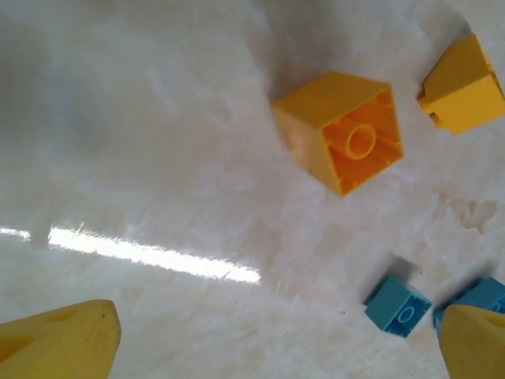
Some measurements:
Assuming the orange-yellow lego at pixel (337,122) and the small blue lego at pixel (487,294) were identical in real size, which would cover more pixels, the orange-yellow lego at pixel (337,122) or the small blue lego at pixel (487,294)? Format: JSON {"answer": "the orange-yellow lego"}
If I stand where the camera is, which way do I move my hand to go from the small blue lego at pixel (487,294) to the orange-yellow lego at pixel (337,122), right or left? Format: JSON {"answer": "left"}
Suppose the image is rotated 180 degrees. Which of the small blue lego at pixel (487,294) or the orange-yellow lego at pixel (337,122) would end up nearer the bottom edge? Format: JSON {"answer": "the orange-yellow lego"}
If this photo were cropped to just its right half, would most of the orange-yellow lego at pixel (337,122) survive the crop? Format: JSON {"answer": "yes"}
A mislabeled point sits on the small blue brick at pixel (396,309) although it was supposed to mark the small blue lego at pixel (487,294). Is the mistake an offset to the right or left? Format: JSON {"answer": "left"}
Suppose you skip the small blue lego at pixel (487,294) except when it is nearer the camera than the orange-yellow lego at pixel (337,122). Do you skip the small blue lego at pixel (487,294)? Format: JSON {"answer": "yes"}
